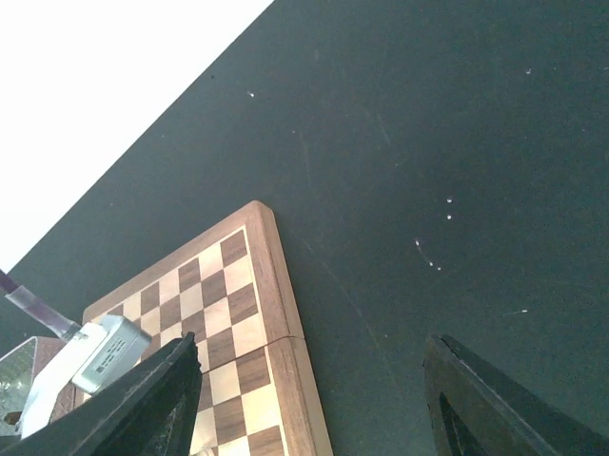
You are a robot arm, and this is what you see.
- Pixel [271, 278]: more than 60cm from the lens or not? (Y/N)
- N.
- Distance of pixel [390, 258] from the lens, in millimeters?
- Around 297mm.
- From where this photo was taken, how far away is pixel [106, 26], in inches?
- Around 20.6in.
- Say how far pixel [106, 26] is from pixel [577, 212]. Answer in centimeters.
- Around 60.6cm.
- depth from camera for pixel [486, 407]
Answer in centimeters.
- Around 6.3cm.
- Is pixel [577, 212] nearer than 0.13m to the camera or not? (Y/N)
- N.
